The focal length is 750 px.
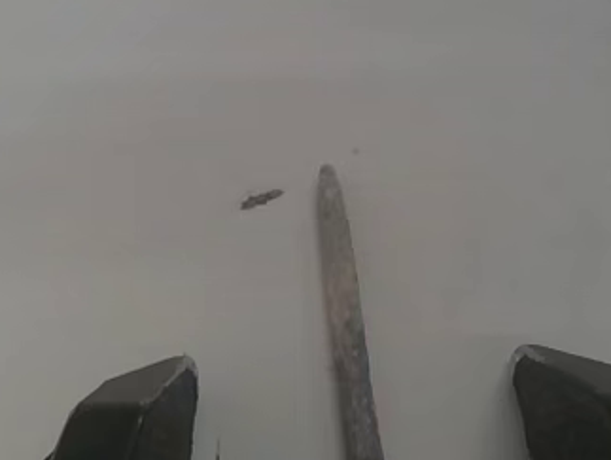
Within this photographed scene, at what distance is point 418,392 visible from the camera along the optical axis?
10.1cm

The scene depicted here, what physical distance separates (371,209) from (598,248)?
1.41 inches

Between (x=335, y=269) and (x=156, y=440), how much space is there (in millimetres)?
50

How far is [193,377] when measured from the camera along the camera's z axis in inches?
3.90

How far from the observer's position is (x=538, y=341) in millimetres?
105

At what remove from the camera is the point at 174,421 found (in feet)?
0.264

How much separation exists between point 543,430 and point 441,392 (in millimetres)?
19

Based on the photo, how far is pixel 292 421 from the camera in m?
0.099

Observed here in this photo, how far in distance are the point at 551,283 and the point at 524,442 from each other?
0.027 metres

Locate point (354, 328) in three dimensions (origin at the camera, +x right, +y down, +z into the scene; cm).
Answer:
(0.7, 1.4, 10.8)

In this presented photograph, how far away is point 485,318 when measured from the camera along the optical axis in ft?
0.355

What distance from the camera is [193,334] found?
4.27 inches

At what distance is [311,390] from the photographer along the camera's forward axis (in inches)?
4.00

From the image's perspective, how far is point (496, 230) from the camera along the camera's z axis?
0.392 feet

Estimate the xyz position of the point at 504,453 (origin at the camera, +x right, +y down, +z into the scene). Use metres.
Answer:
(0.026, 0.029, 0.094)

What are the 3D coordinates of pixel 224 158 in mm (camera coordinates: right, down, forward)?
(-14, -12, 133)

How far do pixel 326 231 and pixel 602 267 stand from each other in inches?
1.68
